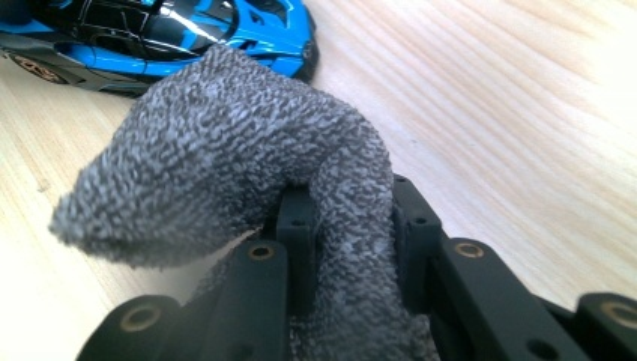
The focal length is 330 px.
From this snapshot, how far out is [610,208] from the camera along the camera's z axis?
0.125 m

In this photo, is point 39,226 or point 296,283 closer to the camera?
point 296,283

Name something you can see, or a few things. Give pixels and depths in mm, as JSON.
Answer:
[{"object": "car", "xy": [173, 35], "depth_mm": 129}, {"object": "cloth", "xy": [226, 158], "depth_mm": 79}]

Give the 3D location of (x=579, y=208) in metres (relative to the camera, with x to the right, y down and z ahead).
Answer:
(0.102, 0.011, 0.126)

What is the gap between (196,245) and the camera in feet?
0.284

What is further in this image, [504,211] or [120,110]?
[120,110]

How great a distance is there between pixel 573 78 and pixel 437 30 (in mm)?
63

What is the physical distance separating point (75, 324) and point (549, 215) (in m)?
0.188

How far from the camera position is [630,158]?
0.131m

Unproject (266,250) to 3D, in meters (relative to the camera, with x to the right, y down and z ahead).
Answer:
(-0.011, 0.015, 0.071)

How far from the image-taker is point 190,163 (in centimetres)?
7.7

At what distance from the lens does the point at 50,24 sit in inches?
5.20

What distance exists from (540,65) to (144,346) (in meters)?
0.177

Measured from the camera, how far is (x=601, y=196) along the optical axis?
0.127m

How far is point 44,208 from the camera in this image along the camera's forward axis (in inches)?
5.53

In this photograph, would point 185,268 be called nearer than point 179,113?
No

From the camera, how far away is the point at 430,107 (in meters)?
0.143
